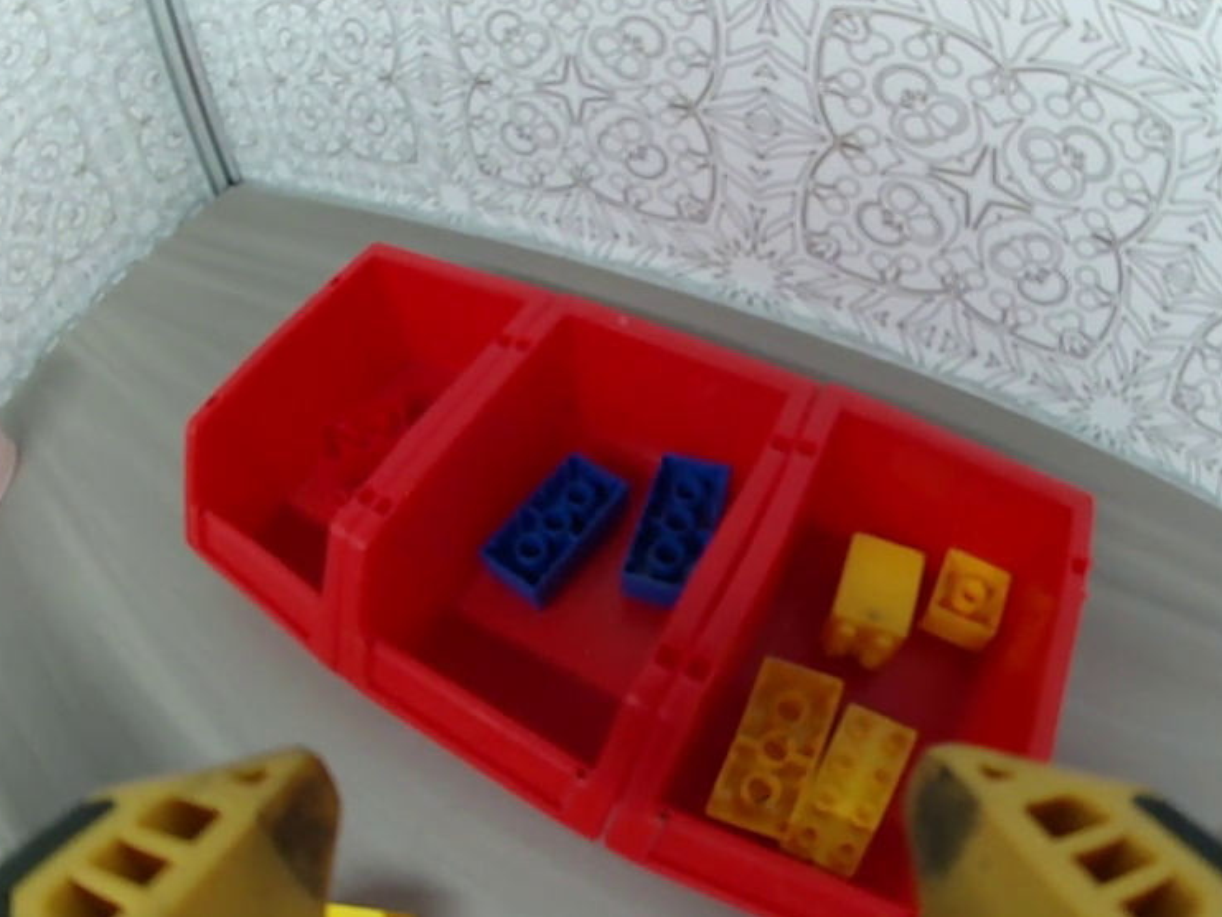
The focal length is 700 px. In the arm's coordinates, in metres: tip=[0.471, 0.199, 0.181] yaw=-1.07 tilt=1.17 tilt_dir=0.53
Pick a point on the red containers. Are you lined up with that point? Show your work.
Red containers: at (470, 701)
Going straight down, the gripper lands at: (666, 873)
Error right in the image ~ -0.066 m
Error up in the image ~ 0.059 m
Image right, in the arm's axes = (cos(yaw), sin(yaw)) = (cos(-1.07), sin(-1.07)) = (0.480, -0.877)
Image up, in the arm's axes = (-sin(yaw), cos(yaw)) = (0.877, 0.480)
Move = error right * image right + error up * image up = -0.066 * (0.480, -0.877) + 0.059 * (0.877, 0.480) = (0.020, 0.086) m
New position = tip + move = (0.471, 0.199) + (0.020, 0.086) = (0.491, 0.285) m
Distance to move = sqrt(0.020**2 + 0.086**2) = 0.088 m
Lined up (within 0.02 m)? 0.088 >= 0.02, so no
